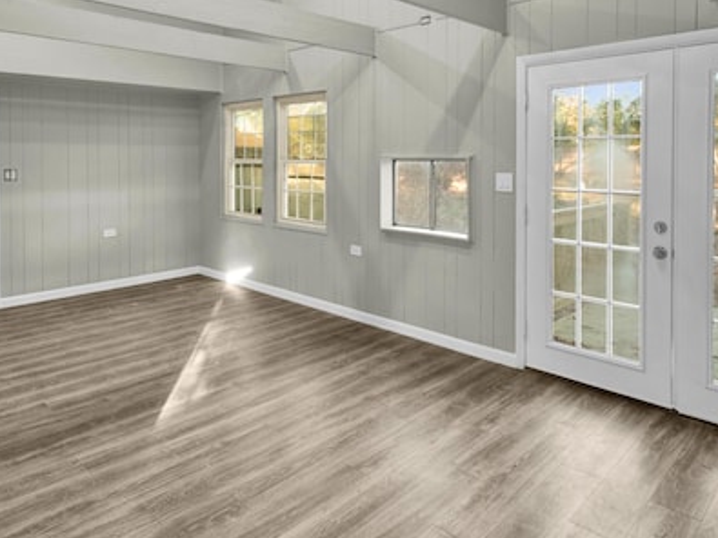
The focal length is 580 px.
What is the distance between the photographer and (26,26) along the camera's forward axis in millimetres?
4106

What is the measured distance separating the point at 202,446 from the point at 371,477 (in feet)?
3.03

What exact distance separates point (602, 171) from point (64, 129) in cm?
548

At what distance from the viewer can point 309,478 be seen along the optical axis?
2751 millimetres

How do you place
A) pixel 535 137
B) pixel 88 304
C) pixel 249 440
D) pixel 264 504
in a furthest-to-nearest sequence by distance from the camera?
pixel 88 304 → pixel 535 137 → pixel 249 440 → pixel 264 504

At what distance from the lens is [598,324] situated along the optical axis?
11.8ft

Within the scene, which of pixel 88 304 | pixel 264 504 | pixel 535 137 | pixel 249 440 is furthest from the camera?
pixel 88 304

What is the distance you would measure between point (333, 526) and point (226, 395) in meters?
1.54

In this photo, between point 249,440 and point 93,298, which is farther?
point 93,298

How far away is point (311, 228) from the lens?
5.81 m

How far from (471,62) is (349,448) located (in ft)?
9.13

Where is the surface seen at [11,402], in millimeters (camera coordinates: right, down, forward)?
(-2075, 791, 3721)

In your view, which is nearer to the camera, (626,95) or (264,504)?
(264,504)

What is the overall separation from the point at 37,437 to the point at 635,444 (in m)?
3.12

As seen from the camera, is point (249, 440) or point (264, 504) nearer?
point (264, 504)

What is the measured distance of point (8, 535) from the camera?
7.93 feet

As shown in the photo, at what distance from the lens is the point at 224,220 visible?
701cm

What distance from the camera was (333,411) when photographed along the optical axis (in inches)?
136

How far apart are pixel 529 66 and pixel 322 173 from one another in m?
2.54

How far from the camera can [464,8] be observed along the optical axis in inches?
141

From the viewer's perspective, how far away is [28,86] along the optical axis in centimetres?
595

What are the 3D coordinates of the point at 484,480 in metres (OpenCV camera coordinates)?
(0.58, 0.96, 2.69)

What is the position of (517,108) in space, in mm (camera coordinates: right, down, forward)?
(1085, -1101, 3829)
